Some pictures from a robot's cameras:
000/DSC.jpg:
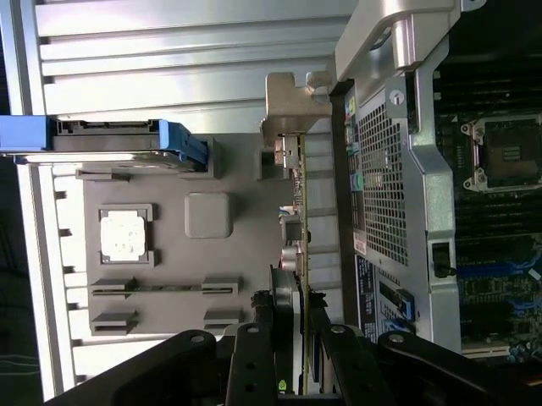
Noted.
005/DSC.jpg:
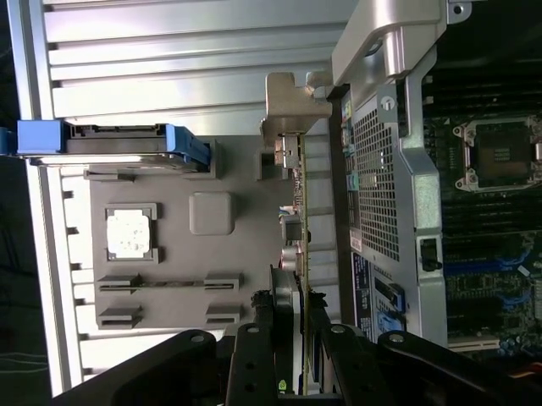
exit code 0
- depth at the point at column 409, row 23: 19.4 cm
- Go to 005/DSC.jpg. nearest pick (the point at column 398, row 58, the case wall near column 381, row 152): The point at column 398, row 58
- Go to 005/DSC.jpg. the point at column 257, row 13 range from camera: 35.5 cm
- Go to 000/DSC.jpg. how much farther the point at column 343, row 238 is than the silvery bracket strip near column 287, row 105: 21.1 cm
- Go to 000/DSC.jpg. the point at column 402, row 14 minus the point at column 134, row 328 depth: -16.5 cm
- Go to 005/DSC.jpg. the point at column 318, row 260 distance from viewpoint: 37.0 cm
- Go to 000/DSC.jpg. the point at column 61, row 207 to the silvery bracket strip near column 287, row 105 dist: 32.2 cm
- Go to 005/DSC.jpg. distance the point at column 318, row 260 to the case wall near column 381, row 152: 16.2 cm
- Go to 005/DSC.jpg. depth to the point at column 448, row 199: 34.8 cm
